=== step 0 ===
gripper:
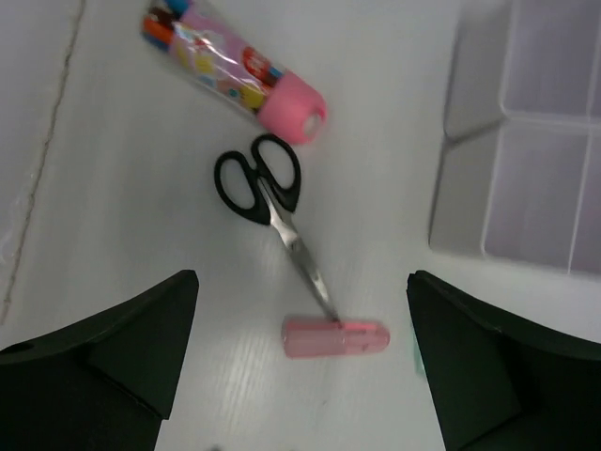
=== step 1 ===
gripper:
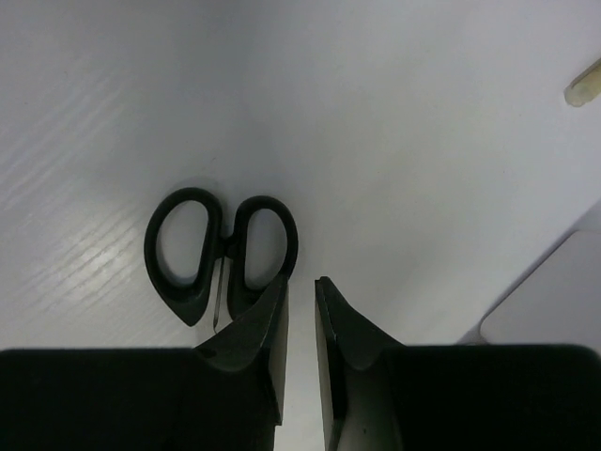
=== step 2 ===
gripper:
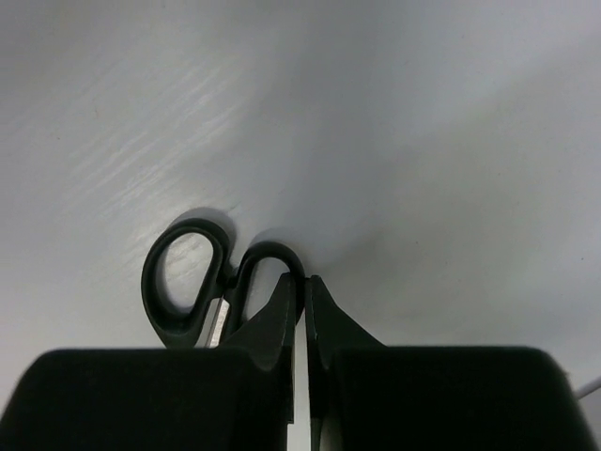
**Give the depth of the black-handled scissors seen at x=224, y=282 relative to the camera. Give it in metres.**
0.147

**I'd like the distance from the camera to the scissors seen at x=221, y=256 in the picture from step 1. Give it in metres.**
0.158

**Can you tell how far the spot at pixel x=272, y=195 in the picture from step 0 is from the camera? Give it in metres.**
0.279

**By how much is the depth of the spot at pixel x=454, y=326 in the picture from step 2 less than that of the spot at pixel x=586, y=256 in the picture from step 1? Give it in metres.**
0.047

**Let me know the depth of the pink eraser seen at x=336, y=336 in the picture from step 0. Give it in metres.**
0.282

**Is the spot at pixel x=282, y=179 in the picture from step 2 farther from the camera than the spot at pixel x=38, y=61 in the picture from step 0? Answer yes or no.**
no

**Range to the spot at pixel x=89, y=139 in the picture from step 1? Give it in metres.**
0.135

